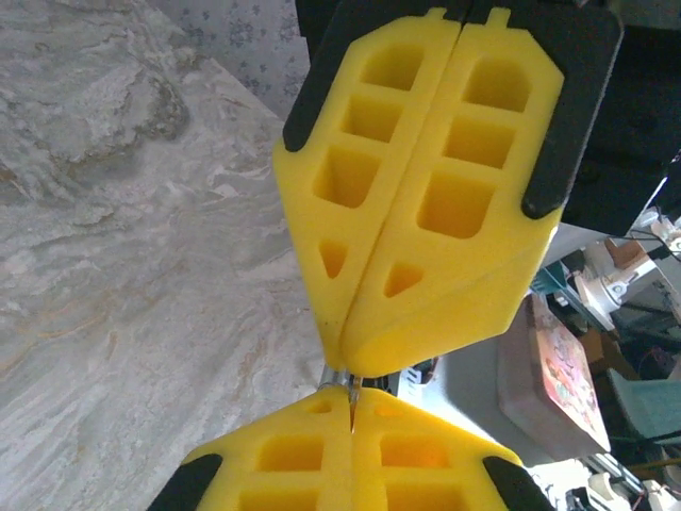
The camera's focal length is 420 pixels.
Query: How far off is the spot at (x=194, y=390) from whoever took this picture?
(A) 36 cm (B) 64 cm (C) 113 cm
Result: A
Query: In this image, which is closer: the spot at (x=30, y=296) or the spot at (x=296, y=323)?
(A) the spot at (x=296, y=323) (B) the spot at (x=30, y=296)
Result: B
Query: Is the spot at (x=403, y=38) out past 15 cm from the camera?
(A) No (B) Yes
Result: A
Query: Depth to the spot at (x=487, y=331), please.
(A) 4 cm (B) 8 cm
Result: B
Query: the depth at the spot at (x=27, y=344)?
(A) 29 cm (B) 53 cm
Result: A
